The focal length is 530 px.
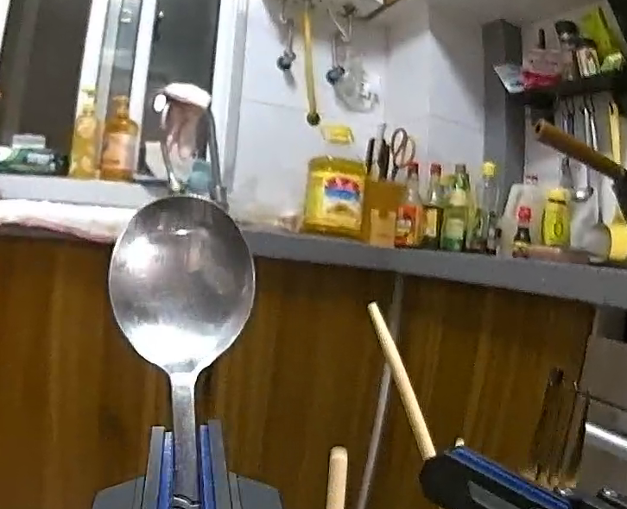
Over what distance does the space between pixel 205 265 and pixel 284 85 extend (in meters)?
1.461

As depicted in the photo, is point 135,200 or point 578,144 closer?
point 578,144

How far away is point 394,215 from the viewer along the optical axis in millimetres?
1409

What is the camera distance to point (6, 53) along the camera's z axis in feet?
4.383

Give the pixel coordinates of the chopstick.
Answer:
(401, 373)

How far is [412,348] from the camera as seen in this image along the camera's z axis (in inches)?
38.95

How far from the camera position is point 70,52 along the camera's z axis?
4.659ft

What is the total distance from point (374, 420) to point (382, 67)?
3.607 feet

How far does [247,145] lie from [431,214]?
1.799ft

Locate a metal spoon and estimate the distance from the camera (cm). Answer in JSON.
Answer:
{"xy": [182, 282], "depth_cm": 14.8}

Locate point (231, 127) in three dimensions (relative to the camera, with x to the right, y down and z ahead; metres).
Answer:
(-0.229, -0.374, 1.516)

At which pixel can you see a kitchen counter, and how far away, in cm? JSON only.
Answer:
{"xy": [358, 254], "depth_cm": 99.1}

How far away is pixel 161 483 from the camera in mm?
92

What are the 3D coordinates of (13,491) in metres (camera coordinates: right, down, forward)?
(-0.523, 0.424, 0.772)

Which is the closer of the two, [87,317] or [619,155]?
[87,317]

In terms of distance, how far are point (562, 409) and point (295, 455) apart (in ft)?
1.787

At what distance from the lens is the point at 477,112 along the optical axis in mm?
1511

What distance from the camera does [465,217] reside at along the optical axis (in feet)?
4.458

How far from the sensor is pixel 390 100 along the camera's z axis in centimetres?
160.3

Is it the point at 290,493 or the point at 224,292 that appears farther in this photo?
the point at 290,493
